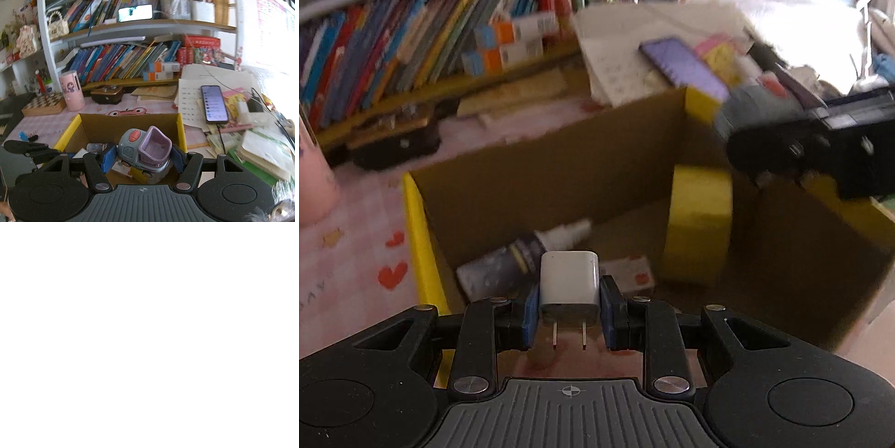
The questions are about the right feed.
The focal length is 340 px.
> Length of the yellow tape roll at pixel column 698, row 229 (longest side), in cm? A rough figure will do.
About 8 cm.
> Not the pixel distance, the real one: how far is the dark bottle at pixel column 521, row 257 from the yellow tape roll at pixel column 698, row 229, in cm? A rough figure will do.
approx 13 cm
> What distance separates the yellow cardboard box at pixel column 420, row 234 from the camera, in cm? A rough figure will do.
The yellow cardboard box at pixel column 420, row 234 sits about 17 cm away.
> Which of the dark bottle at pixel column 521, row 257 and the yellow tape roll at pixel column 698, row 229 is the camera farther from?
Looks like the dark bottle.
